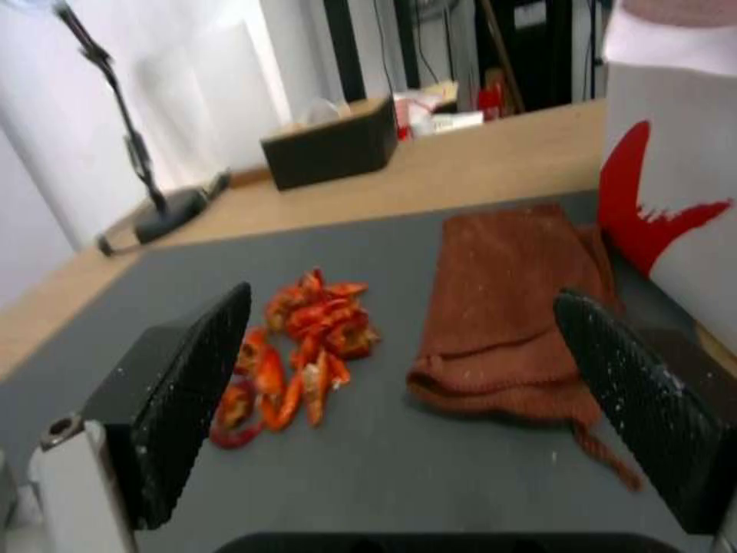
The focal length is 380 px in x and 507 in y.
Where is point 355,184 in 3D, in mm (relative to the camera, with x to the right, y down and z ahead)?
(-26, -120, 643)

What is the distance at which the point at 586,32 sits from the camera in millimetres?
2227

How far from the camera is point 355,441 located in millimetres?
283

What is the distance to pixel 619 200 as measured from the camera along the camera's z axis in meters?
0.310

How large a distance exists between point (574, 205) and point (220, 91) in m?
0.669

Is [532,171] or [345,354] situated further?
[532,171]

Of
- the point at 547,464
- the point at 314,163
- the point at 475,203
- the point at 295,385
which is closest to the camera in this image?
the point at 547,464

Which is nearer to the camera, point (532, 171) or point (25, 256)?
point (532, 171)

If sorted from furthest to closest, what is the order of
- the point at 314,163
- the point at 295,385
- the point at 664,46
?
the point at 314,163
the point at 295,385
the point at 664,46

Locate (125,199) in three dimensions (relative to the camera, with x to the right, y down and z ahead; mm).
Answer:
(-663, -160, 1006)

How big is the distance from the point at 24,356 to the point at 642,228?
775 millimetres

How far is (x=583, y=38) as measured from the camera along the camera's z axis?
88.59 inches

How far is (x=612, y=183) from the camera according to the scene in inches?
12.44

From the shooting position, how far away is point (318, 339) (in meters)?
0.350

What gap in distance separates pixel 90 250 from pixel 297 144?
0.550 m

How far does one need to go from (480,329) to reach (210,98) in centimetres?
70.4

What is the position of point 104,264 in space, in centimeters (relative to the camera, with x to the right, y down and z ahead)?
(-52.8, -2.0, 73.6)

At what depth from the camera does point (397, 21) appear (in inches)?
46.64

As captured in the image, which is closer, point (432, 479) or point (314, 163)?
point (432, 479)

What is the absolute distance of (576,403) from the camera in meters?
0.238

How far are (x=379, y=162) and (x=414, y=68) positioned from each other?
2.470 feet

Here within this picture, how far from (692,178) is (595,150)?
28.9 cm

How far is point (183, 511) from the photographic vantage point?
0.283 meters
